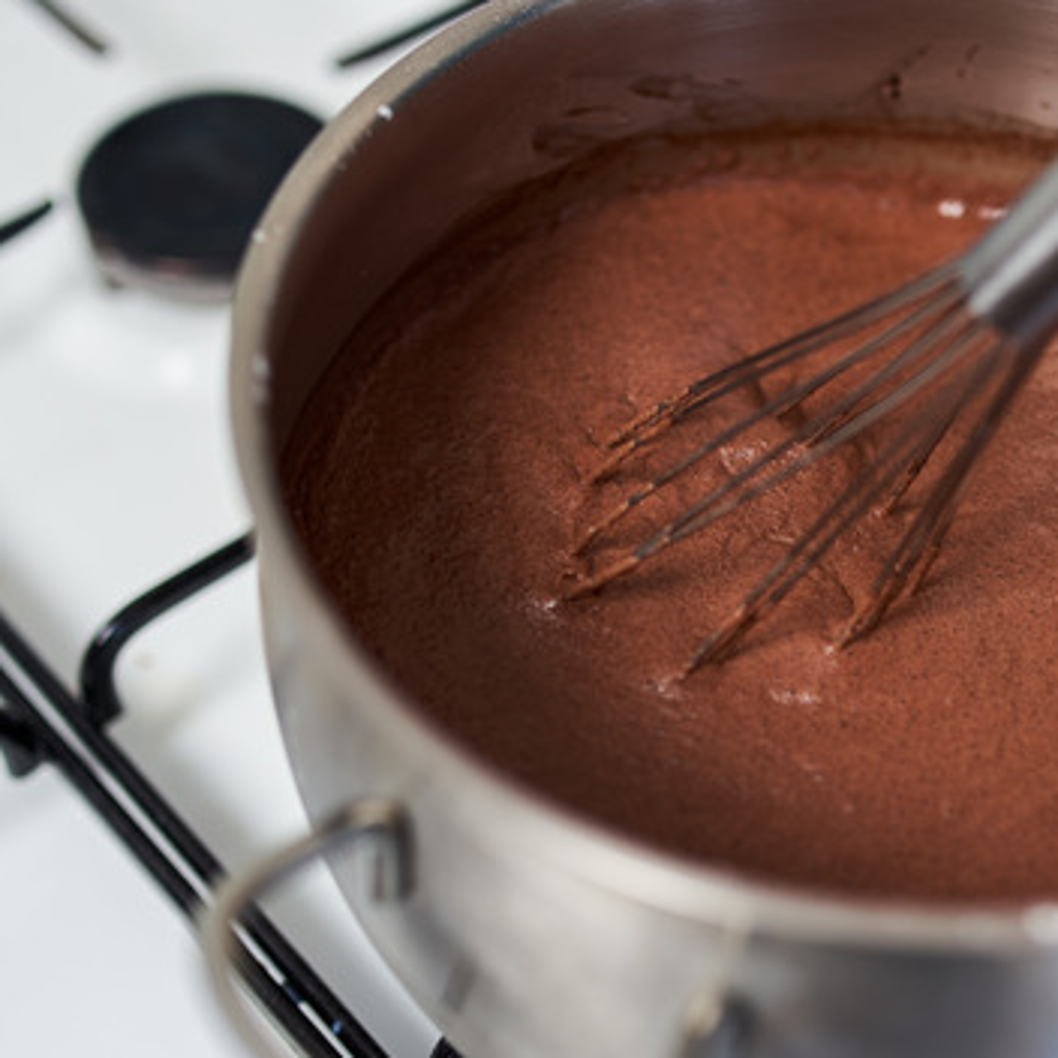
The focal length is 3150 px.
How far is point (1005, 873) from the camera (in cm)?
49.7
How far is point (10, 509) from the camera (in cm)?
59.4
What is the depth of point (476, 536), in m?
0.545
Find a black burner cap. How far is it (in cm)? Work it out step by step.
Pixel: (187, 187)
Opposite edges: (100, 259), (290, 103)
Span in the image = sqrt((290 - 100)**2 + (259 - 103)**2) = 246 px
Actual span ~ 4.9 cm
Distance = focal length * actual span / span in the image = 3150 * 4.9 / 246 = 62.7 cm
